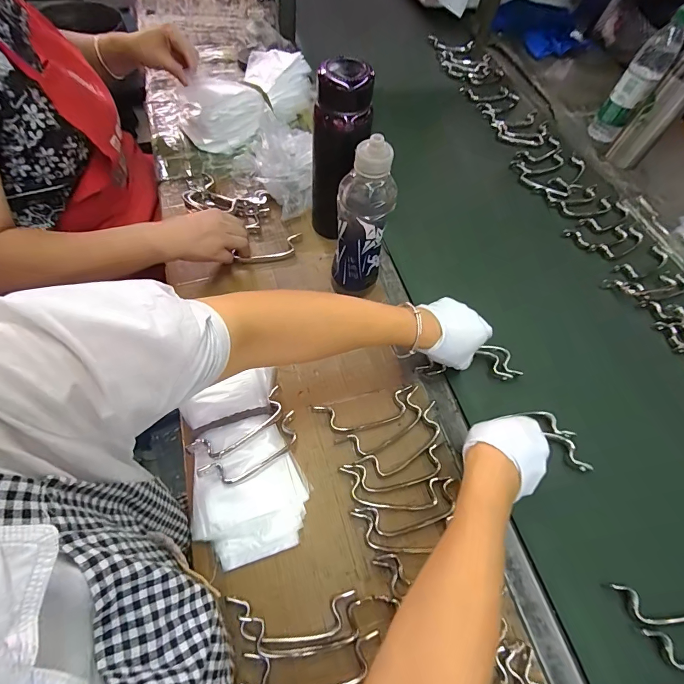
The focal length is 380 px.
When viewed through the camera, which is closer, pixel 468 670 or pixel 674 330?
pixel 468 670

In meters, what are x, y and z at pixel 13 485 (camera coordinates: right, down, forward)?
(-0.174, 0.076, 0.194)

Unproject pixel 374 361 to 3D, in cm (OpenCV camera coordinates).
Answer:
(4.3, 2.8, 52.7)

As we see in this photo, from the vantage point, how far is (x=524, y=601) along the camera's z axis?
0.394 metres

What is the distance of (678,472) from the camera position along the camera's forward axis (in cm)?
40.5

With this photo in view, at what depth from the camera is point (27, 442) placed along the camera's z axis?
0.672 feet

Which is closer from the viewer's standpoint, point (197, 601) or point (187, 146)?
point (197, 601)

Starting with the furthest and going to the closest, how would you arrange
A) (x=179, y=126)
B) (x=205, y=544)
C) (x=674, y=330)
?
(x=179, y=126) > (x=674, y=330) > (x=205, y=544)

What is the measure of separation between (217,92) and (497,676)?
0.920m

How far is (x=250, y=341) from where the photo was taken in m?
0.347

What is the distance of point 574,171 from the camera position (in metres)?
0.771

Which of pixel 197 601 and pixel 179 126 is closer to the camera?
pixel 197 601

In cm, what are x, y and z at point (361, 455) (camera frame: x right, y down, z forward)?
(2.3, 13.8, 45.4)

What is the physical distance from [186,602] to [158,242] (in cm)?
41.9

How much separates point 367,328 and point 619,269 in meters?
0.516

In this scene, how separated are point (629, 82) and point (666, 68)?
5.3 cm

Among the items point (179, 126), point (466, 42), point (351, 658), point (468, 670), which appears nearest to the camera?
point (468, 670)

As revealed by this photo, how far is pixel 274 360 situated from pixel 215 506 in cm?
17.9

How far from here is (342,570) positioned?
39.7 centimetres

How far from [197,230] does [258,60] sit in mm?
453

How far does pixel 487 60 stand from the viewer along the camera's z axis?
3.181 ft

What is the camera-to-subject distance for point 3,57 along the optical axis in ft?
1.422

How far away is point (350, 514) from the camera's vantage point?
42.5 cm
